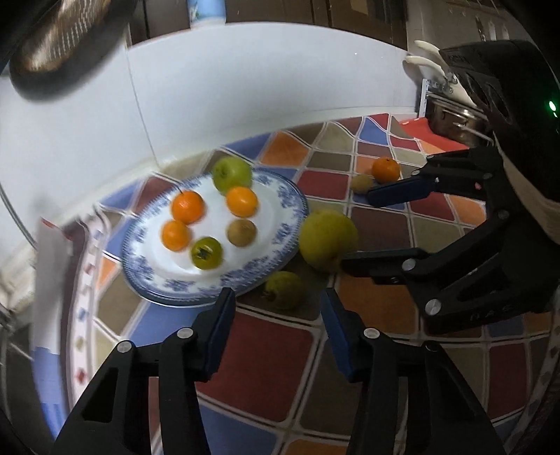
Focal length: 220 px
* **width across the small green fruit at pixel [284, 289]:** 3.1 centimeters
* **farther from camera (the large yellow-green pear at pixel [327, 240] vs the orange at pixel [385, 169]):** The orange
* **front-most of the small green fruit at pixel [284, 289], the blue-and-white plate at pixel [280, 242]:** The small green fruit
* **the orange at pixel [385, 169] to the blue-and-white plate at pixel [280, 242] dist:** 17.8 centimeters
